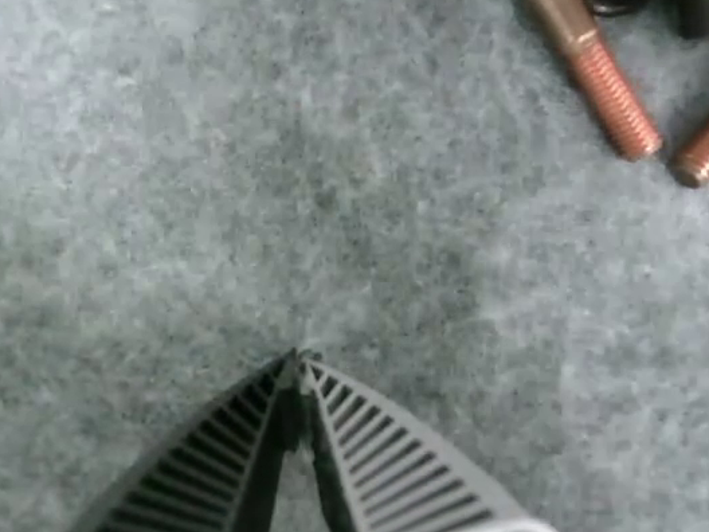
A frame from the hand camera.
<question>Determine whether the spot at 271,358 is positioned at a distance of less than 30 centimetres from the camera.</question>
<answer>yes</answer>
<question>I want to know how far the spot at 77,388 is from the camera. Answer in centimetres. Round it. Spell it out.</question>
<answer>thirteen centimetres</answer>
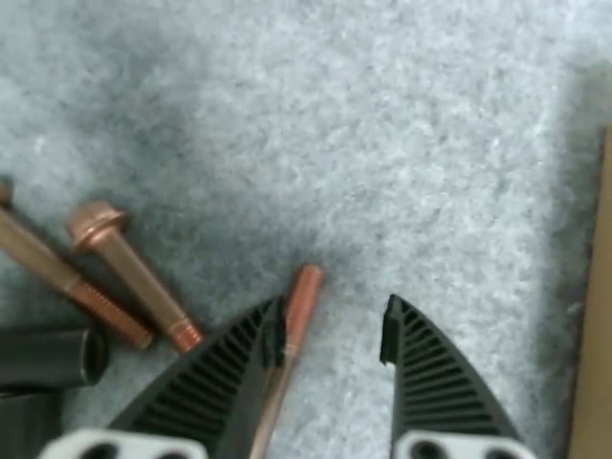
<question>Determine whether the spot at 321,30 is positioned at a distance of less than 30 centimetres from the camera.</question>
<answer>yes</answer>
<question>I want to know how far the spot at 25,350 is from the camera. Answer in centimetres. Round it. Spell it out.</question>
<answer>twelve centimetres</answer>
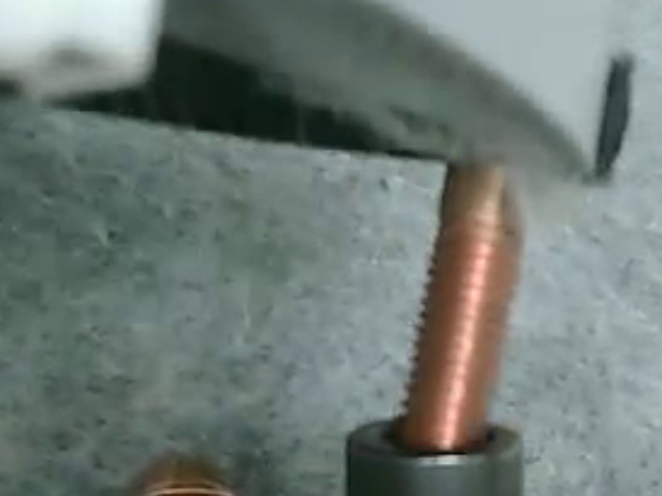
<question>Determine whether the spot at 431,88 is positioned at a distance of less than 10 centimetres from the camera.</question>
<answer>yes</answer>
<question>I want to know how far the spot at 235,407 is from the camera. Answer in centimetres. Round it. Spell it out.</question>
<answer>twenty-two centimetres</answer>
